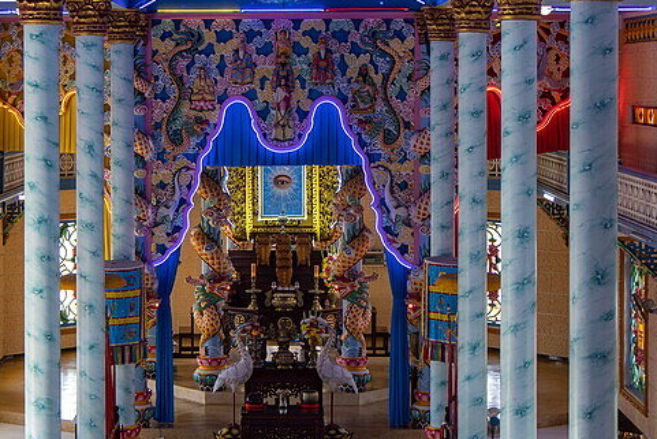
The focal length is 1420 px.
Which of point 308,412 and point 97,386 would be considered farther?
point 308,412

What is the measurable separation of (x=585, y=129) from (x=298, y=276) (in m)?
16.4

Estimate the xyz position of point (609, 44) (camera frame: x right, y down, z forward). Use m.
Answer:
(2.14, -1.33, 10.84)

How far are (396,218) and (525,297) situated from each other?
9.86m

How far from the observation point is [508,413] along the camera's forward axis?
13189 millimetres

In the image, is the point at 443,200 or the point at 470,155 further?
the point at 443,200

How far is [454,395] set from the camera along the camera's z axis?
727 inches

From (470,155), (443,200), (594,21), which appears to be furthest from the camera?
(443,200)

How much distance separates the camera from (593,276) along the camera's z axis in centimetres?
1083

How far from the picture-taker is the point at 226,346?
25930 millimetres

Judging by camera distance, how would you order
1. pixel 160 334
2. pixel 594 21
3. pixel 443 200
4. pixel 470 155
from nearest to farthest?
pixel 594 21 → pixel 470 155 → pixel 443 200 → pixel 160 334

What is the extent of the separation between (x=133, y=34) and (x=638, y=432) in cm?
1023

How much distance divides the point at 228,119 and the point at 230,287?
143 inches

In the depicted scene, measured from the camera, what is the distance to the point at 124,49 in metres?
20.5

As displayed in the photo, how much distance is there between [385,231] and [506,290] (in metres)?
9.79

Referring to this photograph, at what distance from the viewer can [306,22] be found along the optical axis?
22.8 meters

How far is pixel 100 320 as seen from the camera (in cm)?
1694

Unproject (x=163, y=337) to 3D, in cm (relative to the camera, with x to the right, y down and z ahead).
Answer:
(-271, 192, 2315)

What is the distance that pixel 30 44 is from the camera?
1373 centimetres

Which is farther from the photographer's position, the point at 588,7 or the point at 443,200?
the point at 443,200

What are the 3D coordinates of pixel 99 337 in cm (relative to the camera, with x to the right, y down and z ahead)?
(-275, 141, 1694)

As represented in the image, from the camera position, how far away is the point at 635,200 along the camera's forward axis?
18.5 m

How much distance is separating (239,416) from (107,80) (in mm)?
6020
